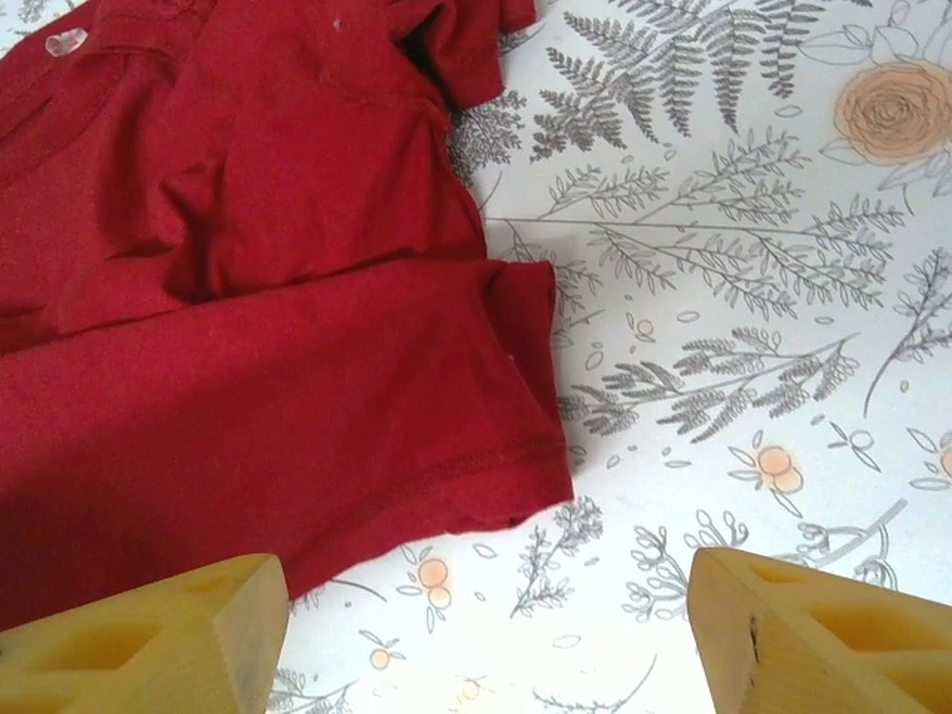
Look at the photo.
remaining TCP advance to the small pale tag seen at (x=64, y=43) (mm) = 322
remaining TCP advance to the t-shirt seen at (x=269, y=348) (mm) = 153
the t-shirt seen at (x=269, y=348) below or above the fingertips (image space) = above
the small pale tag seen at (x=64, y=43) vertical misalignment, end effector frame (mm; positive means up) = 96
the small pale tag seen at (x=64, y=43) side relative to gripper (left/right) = left
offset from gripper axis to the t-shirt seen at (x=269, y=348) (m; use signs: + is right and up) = -0.088, -0.028
